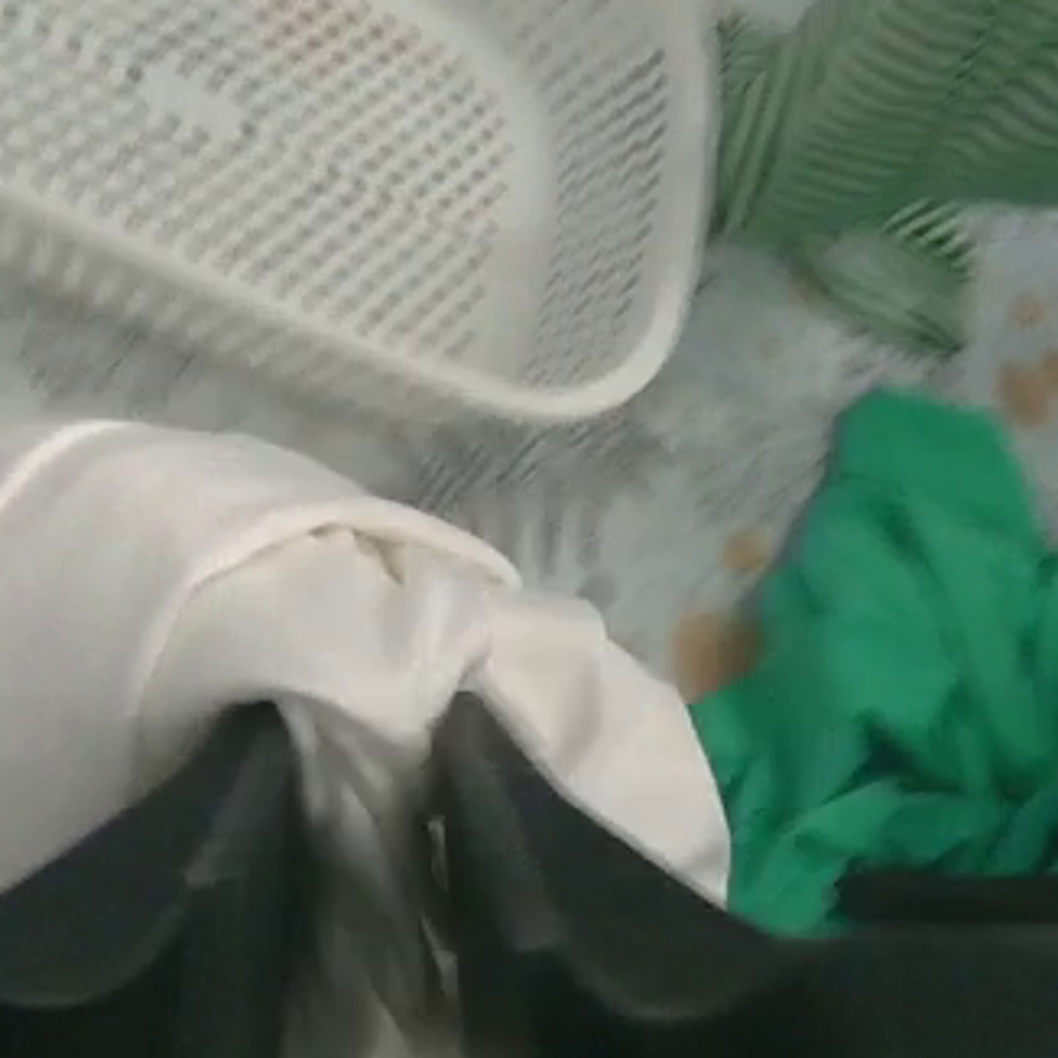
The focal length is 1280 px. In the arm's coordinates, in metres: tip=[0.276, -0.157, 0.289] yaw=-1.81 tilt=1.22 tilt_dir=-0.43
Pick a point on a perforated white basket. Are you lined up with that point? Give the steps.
Perforated white basket: at (300, 69)
Spot straight below the gripper: (368, 714)
Error right in the picture ≈ 0.103 m, ignoring height (the point only appears left of the landing spot because of the viewpoint)
Error up in the picture ≈ 0.310 m
Picture right, in the arm's axes = (cos(yaw), sin(yaw)) = (cos(-1.81), sin(-1.81)) = (-0.237, -0.972)
Picture up, in the arm's axes = (-sin(yaw), cos(yaw)) = (0.972, -0.237)
Move = error right * picture right + error up * picture up = 0.103 * (-0.237, -0.972) + 0.310 * (0.972, -0.237) = (0.277, -0.174) m
Goal = tip + move = (0.276, -0.157) + (0.277, -0.174) = (0.553, -0.331) m
Length of the move = sqrt(0.277^2 + (-0.174)^2) = 0.327 m
Lined up (within 0.02 m)? 0.327 >= 0.02, so no
